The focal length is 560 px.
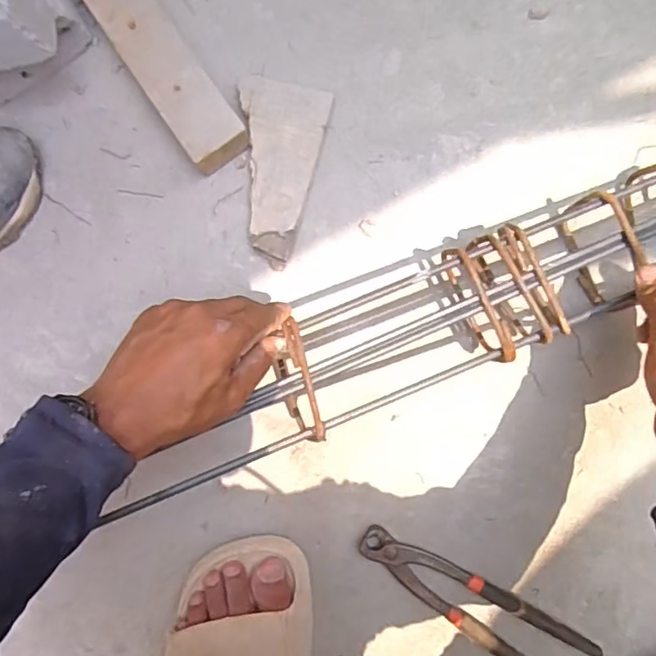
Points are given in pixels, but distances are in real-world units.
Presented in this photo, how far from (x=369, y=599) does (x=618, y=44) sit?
568 millimetres

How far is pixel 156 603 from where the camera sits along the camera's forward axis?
528mm

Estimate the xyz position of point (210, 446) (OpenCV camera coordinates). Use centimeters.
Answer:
(-10.7, 10.8, 51.2)

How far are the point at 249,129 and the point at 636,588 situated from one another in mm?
540

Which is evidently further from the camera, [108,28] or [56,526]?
[108,28]

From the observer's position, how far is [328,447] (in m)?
0.53

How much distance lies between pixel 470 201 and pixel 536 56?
0.15 meters

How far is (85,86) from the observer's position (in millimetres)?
562

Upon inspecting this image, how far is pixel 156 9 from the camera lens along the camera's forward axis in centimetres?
52.4

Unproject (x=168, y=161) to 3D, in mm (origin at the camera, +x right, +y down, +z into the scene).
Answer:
(-157, -163, 555)

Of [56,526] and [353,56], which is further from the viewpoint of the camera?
[353,56]

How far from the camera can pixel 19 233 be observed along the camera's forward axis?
1.818ft

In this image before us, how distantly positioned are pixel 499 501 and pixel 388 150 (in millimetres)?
343

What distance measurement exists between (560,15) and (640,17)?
74 mm

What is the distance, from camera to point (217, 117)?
1.680ft

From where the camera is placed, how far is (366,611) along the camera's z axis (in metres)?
0.51

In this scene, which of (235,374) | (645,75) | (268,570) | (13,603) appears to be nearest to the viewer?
(13,603)

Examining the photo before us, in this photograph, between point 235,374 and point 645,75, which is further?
point 645,75

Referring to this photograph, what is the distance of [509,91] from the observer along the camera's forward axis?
0.54 m

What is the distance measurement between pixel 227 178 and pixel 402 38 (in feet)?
0.71

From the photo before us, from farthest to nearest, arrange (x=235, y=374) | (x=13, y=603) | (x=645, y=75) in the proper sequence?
(x=645, y=75) → (x=235, y=374) → (x=13, y=603)

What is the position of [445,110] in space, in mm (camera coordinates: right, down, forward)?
(112, -207, 542)

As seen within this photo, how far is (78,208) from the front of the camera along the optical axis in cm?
56.0
